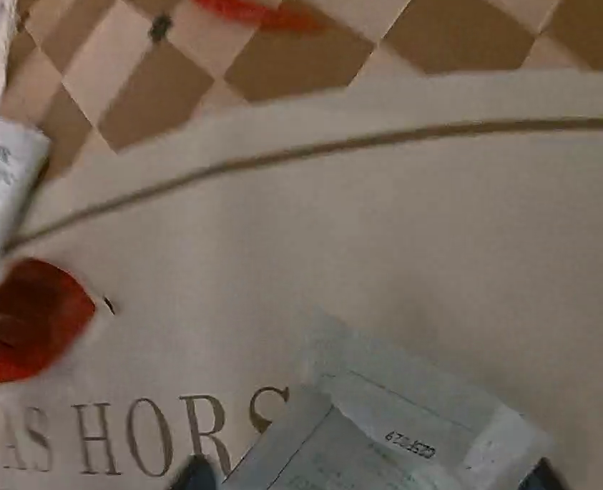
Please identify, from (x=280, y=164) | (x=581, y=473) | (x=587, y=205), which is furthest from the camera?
(x=280, y=164)

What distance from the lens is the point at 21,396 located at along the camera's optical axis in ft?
0.60

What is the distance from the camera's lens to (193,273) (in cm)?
16.6

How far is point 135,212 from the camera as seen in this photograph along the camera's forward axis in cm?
18.3

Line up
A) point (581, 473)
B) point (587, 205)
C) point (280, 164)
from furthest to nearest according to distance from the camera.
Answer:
point (280, 164)
point (587, 205)
point (581, 473)

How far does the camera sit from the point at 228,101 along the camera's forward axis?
18.4cm

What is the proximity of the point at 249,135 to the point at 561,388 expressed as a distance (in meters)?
0.15

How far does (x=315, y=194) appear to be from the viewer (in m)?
0.16

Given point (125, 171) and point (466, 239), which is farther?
point (125, 171)

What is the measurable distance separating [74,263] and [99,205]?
29 mm

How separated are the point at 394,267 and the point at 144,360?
0.343 ft

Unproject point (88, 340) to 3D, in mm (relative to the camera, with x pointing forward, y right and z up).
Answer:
(176, -95, -37)

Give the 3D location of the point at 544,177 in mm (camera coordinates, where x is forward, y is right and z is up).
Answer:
(139, 84, 27)

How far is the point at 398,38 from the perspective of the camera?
171 millimetres

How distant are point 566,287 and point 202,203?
13.6cm

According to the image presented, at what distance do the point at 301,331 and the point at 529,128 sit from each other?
11.1 centimetres

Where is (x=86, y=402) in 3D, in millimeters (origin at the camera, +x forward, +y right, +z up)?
(171, -98, -63)

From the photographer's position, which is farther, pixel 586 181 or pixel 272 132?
pixel 272 132

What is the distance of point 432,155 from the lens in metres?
0.15

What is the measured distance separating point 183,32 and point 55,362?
0.17 meters

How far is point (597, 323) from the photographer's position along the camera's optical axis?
0.402ft

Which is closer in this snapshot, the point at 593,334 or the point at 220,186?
the point at 593,334

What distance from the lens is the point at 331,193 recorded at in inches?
6.19
